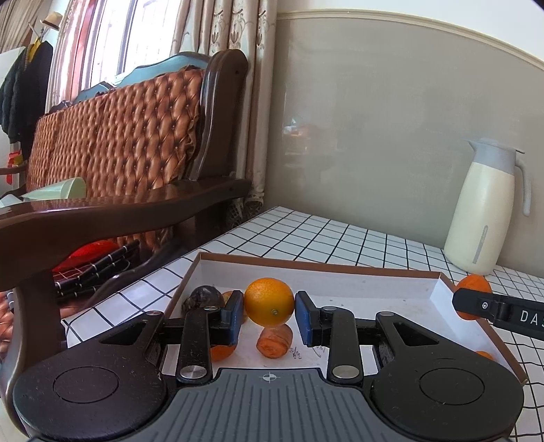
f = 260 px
need distance the shallow white box at (x=339, y=283) to the dark round fruit at (x=204, y=297)
I need it in centimetres. Leave out the unit.
Answer: 16.2
The spot at pixel (x=77, y=104) and the dark round fruit at (x=204, y=297): which of them is farther from the lens?
Answer: spot at pixel (x=77, y=104)
What is the distance between the small orange at (x=221, y=352) and the spot at pixel (x=164, y=115), measured point to point, in centimetres? Leave out the unit.
Answer: 56.1
Compute the depth of the spot at pixel (x=259, y=105) in camera coordinates. I need it in centimetres. Leave out the unit.
Answer: 60.4
At what distance from the camera does the dark wooden sofa at (x=131, y=151) appear, in centimetres? Leave out the unit.
Answer: 60.0
Estimate the distance from the camera to the small orange at (x=221, y=352). I need it in centimetres. Leave out the unit.
Answer: 18.8
